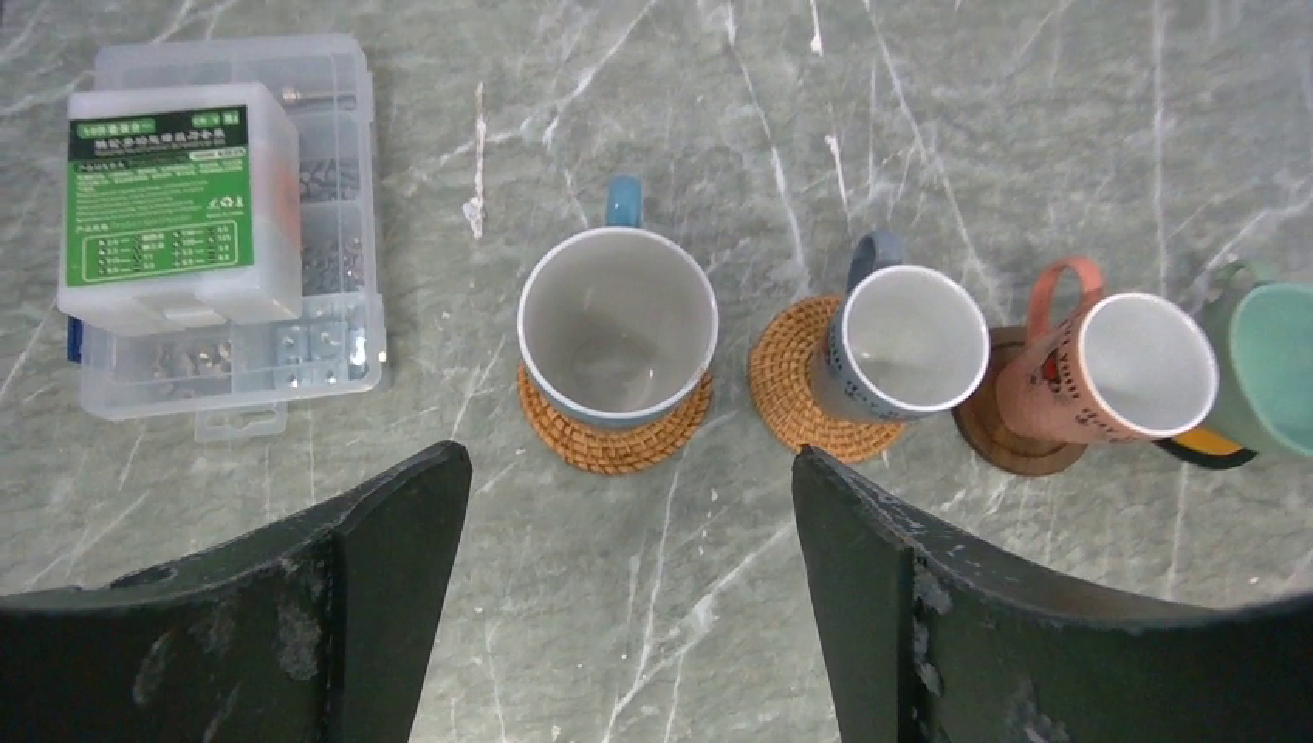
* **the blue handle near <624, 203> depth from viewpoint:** 29.9 cm
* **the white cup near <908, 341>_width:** 7.2 cm
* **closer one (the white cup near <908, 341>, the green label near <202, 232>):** the green label
